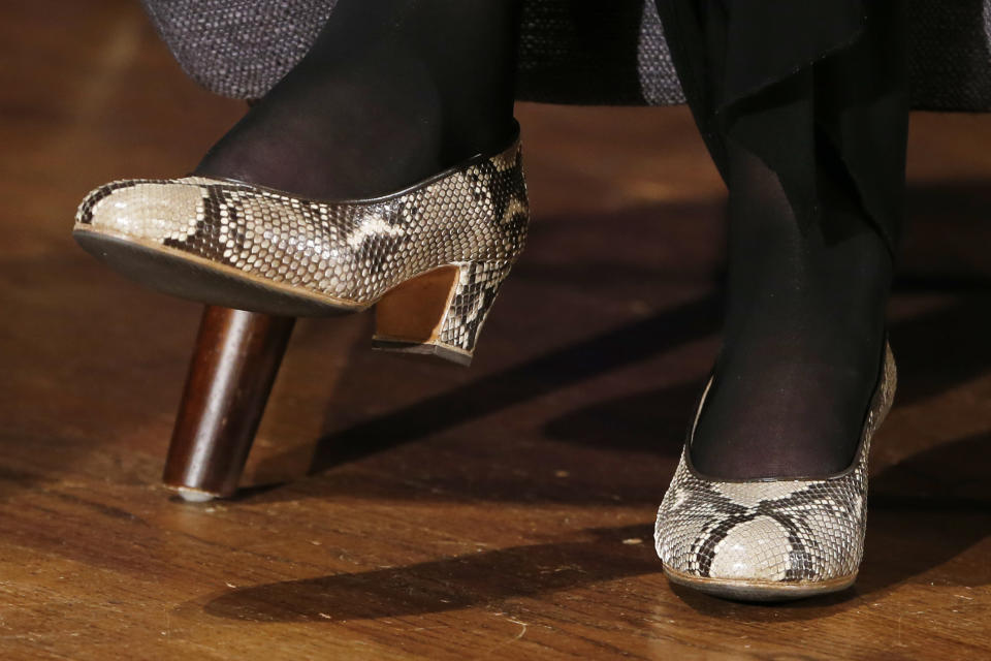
**What is the distance between the wooden chair leg seen at (224, 401) and the shoe heel seen at (439, 311), measured point to point?**
approx. 0.161 m

**please estimate depth for the spot at (244, 63)**
approx. 1.111 m

**Please tell me the depth of the python print shoe seen at (327, 249) as seen from the camera.**
approx. 0.892 m

**The python print shoe seen at (327, 249) to the shoe sole seen at (204, 279), how far?**
approx. 0.064 m

**What is the distance between the spot at (580, 449) and the spot at (845, 211), measured point to point?**
approx. 0.283 m

**Depth of the shoe sole seen at (204, 279) from the viewer?**
approx. 0.863 m

**Please report the distance between the lens and the shoe heel.**
approx. 0.986 m

**The spot at (580, 449) or the spot at (845, 211), which one's closer?**
the spot at (845, 211)

